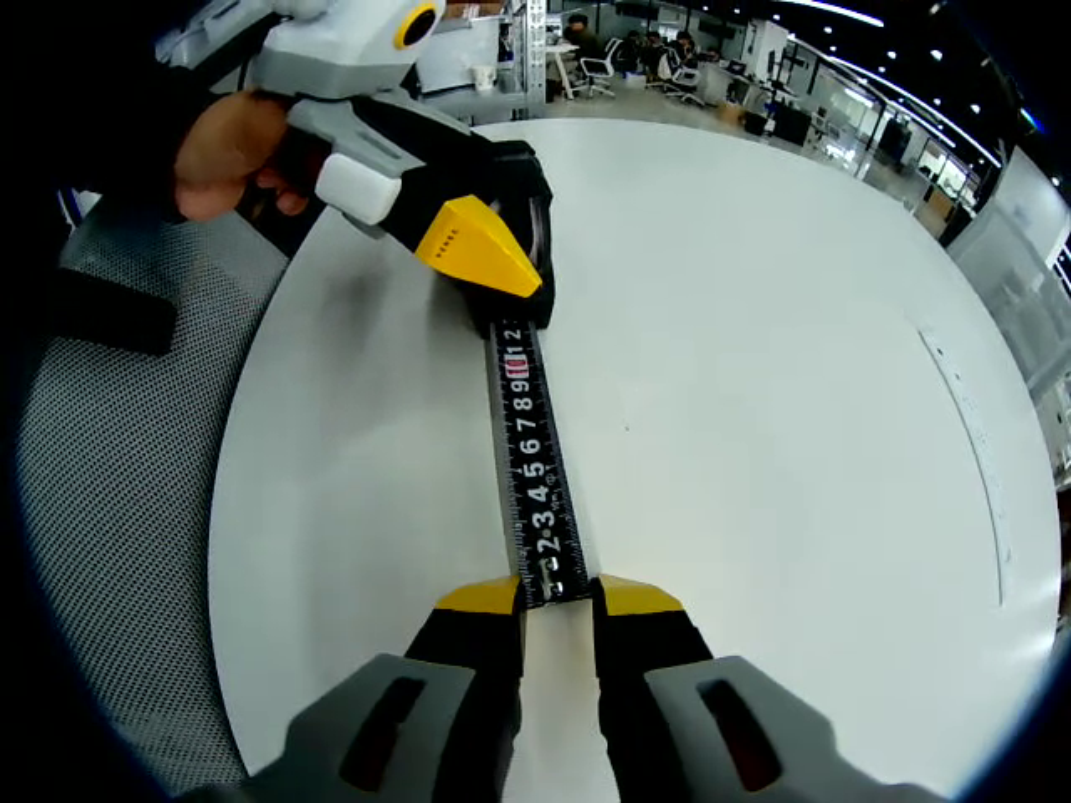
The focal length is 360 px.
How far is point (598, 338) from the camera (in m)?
0.179
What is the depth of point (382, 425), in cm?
15.7
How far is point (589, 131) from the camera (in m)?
0.351
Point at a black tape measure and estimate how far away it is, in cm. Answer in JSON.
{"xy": [538, 502], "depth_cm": 12.6}
